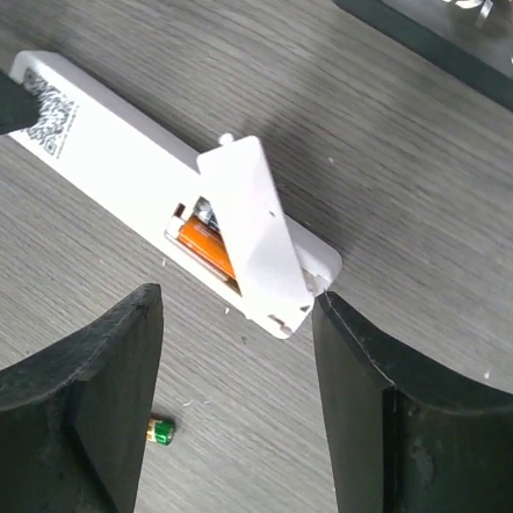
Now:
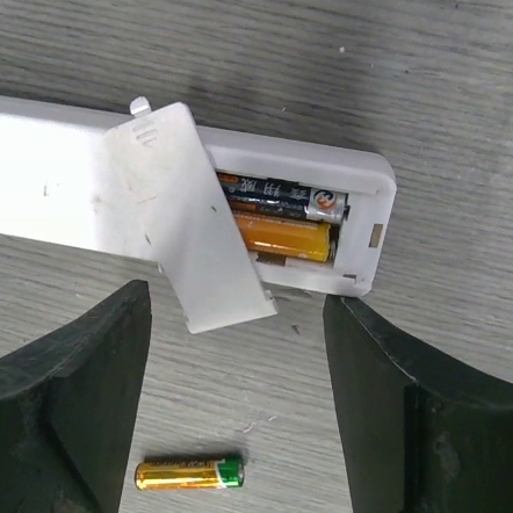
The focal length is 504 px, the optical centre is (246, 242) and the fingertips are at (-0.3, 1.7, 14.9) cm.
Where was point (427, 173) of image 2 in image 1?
[364, 261]
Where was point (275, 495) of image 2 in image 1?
[191, 464]
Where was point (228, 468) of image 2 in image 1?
[162, 428]
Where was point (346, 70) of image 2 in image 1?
[330, 174]
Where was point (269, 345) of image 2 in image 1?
[222, 345]
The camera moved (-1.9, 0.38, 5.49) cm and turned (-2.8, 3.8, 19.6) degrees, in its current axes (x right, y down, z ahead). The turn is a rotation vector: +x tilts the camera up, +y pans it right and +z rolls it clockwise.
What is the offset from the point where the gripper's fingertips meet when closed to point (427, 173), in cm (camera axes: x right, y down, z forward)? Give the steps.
Same point in image 1: (364, 261)
Lens distortion: small
With the camera's turn undone = (364, 261) rotated by (2.8, -3.8, -19.6) degrees = (325, 202)
Parallax in x = 325 - 427 = -102 px
Pixels from centre = 325 - 246 = 79 px
Depth = (focal length * move right - pixels from centre * move ahead) / parallax = (504 * (-1.9) - 79 * 5.49) / (-102) = (-957.6 - 433.71) / (-102) = -1391.31 / (-102) = 13.6 cm
Right of the camera = (x - centre x) * depth / focal length = (427 - 246) * 13.6 / 504 = 4.9 cm
Down from the camera = (y - centre y) * depth / focal length = (173 - 242) * 13.6 / 504 = -1.9 cm
Offset = (right, down, depth) - fingertips = (4.9, -1.9, 13.6) - (-0.3, 1.7, 14.9) = (5.2, -3.6, -1.3) cm
Is that point where the fingertips would close? no
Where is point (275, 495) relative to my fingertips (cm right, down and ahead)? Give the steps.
Same point in image 1: (191, 464)
Lens distortion: small
With the camera's turn undone = (191, 464) rotated by (2.8, -3.8, -19.6) degrees = (232, 448)
Parallax in y = 448 - 495 = -47 px
Pixels from centre = 448 - 242 = 206 px
Depth = (focal length * move down - pixels from centre * move ahead) / parallax = (504 * 0.38 - 206 * 5.49) / (-47) = (191.52 - 1130.94) / (-47) = -939.42 / (-47) = 20.0 cm
Right of the camera = (x - centre x) * depth / focal length = (275 - 246) * 20.0 / 504 = 1.2 cm
Down from the camera = (y - centre y) * depth / focal length = (495 - 242) * 20.0 / 504 = 10.0 cm
Offset = (right, down, depth) - fingertips = (1.2, 10.0, 20.0) - (-0.3, 1.7, 14.9) = (1.5, 8.3, 5.1) cm
Is that point where the fingertips would close? no
